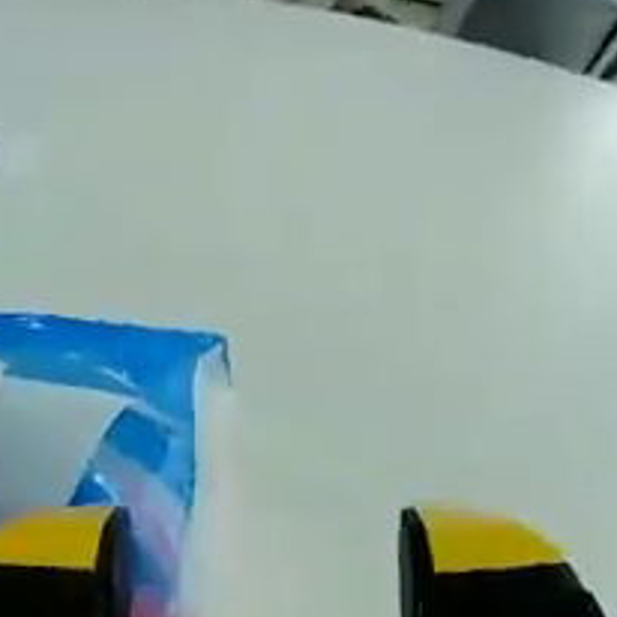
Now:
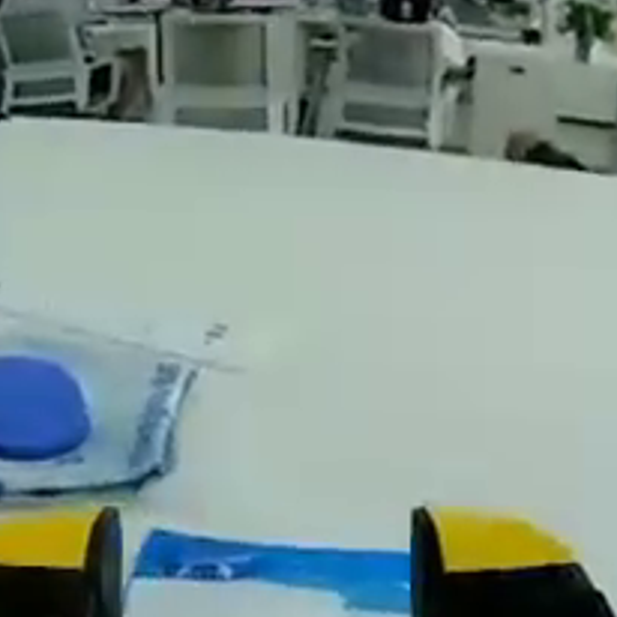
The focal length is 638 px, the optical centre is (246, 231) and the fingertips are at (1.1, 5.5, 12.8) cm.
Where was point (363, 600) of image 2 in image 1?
[25, 369]
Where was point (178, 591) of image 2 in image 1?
out of view
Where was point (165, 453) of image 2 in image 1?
out of view
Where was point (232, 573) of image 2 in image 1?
out of view
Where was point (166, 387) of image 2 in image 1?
out of view
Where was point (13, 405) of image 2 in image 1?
out of view
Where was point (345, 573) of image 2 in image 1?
[14, 339]
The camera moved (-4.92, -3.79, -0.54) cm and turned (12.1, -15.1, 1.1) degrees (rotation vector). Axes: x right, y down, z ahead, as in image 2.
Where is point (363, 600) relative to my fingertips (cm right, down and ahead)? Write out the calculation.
Same point in image 1: (25, 369)
Lens distortion: too large to triangulate
Estimated depth ~ 15.9 cm
Right of the camera ~ 3.4 cm
Down from the camera ~ 10.6 cm
From the fingertips = (right, down, depth) - fingertips = (3.4, 10.6, 15.9) - (1.1, 5.5, 12.8) = (2.3, 5.1, 3.1) cm
Would closing now pinch that exact spot? no
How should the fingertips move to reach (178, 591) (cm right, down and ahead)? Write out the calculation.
Same point in image 1: out of view, so can't triangulate
Estimated depth ~ 16.9 cm
Right of the camera ~ -2.1 cm
Down from the camera ~ 10.8 cm
From the fingertips = (right, down, depth) - fingertips = (-2.1, 10.8, 16.9) - (1.1, 5.5, 12.8) = (-3.2, 5.3, 4.1) cm
Would closing now pinch that exact spot? no
